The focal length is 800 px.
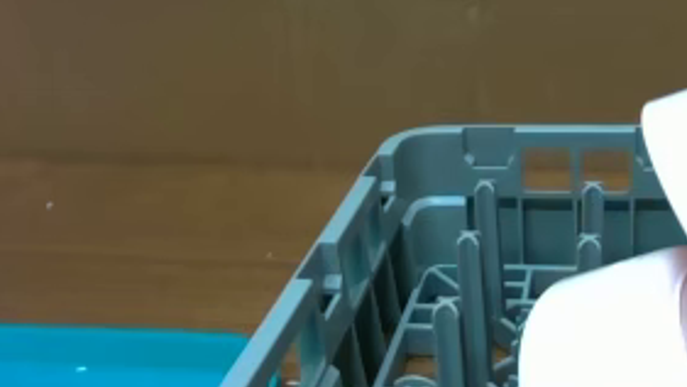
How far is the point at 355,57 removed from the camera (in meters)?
0.642

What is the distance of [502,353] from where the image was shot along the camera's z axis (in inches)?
16.18

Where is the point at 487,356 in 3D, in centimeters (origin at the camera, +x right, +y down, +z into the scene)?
(6.8, 7.6, 36.5)

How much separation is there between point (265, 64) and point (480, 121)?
18.4 cm

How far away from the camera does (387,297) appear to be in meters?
0.414

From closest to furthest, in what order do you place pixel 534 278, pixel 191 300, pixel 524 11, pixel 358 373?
pixel 358 373
pixel 534 278
pixel 191 300
pixel 524 11

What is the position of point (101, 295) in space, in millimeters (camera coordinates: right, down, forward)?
(-151, 65, 542)

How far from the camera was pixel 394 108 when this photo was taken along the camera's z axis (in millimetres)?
649

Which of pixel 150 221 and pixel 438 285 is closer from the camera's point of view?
pixel 438 285

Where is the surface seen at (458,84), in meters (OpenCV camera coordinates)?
(0.092, -0.086, 0.621)

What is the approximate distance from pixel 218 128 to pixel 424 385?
398 millimetres

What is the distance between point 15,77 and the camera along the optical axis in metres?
0.766

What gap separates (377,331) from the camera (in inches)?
15.44

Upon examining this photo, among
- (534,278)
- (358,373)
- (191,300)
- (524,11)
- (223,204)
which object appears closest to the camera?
(358,373)

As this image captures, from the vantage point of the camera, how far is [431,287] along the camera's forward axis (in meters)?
0.448

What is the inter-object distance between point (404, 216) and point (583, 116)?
0.753 feet

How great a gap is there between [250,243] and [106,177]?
212mm

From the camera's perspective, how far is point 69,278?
56.9 cm

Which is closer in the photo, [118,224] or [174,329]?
[174,329]

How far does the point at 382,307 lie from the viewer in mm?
409

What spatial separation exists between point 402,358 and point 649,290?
20.2 cm

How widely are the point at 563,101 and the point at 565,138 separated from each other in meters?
0.190

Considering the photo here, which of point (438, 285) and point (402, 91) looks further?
point (402, 91)
